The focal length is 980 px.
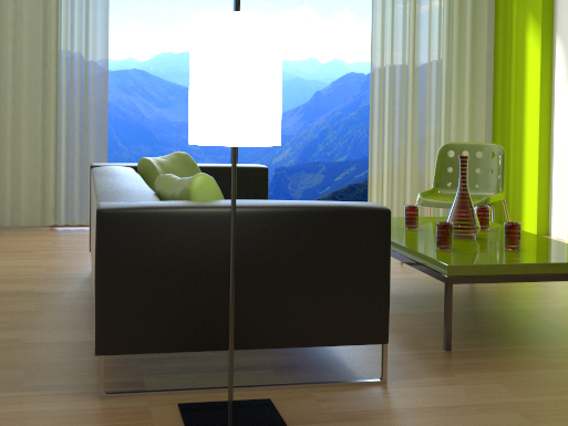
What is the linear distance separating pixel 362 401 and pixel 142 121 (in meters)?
11.0

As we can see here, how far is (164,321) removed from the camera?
330 cm

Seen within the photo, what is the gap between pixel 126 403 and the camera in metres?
3.25

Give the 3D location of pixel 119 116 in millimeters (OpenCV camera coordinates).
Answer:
(-2314, -1356, 13797)

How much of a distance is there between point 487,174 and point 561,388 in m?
2.96

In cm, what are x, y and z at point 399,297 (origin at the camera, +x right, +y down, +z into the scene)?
(59, 43, 508)

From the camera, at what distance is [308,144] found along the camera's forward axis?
14257mm

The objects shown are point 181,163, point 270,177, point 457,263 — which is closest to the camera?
point 457,263

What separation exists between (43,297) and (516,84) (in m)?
4.50

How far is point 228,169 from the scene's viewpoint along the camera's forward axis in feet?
18.5

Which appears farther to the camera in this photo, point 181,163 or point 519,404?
point 181,163

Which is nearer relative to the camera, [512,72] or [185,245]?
[185,245]

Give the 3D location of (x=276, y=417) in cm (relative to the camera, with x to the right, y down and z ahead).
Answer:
(-2, 63, 309)

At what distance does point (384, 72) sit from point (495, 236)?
3.46 m

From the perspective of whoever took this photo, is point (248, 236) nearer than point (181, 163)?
Yes

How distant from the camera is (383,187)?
815 cm

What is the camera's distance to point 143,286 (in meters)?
3.26

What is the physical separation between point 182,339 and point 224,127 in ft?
2.66

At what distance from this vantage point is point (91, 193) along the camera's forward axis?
505 centimetres

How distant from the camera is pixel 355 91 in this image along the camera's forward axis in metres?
14.1

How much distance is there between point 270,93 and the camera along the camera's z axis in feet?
9.58

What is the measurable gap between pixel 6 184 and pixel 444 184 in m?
3.35

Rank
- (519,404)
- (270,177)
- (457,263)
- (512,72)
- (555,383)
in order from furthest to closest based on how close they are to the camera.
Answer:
(270,177), (512,72), (457,263), (555,383), (519,404)
